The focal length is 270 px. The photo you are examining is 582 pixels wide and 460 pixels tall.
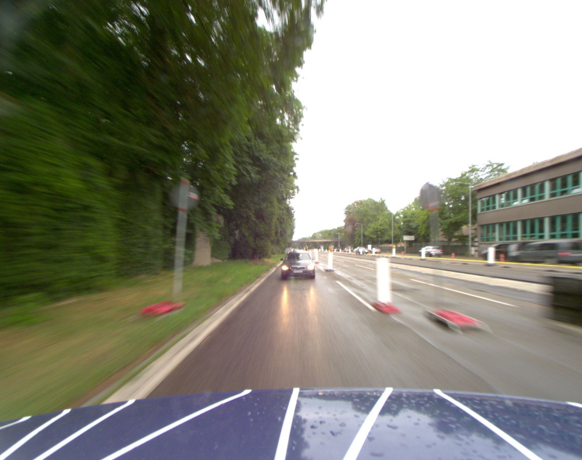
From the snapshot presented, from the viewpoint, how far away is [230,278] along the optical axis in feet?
43.4

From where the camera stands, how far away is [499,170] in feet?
132

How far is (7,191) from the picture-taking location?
523 cm

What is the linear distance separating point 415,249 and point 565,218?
32.4 metres

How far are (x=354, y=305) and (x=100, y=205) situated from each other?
24.0 ft

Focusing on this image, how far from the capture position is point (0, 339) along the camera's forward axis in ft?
13.7

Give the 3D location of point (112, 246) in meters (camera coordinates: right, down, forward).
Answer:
(-4.78, 0.47, 7.45)

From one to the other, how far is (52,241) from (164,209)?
7.39 meters

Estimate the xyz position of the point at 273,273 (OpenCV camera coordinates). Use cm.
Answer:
(-119, 299, 1825)

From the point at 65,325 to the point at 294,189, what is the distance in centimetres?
5790

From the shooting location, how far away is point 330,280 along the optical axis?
46.9ft

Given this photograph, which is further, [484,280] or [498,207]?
[498,207]

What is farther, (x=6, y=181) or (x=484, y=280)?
(x=484, y=280)

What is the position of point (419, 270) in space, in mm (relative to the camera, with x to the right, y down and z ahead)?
(9019, 2894, 18930)

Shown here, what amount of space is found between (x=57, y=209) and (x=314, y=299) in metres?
7.20

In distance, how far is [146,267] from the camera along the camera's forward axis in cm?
1102

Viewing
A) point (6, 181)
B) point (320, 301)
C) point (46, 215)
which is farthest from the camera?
point (320, 301)

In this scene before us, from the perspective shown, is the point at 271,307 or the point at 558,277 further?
the point at 558,277

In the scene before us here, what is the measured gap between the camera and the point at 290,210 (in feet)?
207

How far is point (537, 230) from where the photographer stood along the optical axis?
30087mm

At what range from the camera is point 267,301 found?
8828 millimetres

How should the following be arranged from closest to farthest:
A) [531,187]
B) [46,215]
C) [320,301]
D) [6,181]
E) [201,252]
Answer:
[6,181] < [46,215] < [320,301] < [201,252] < [531,187]

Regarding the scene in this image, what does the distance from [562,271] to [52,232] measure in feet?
76.5
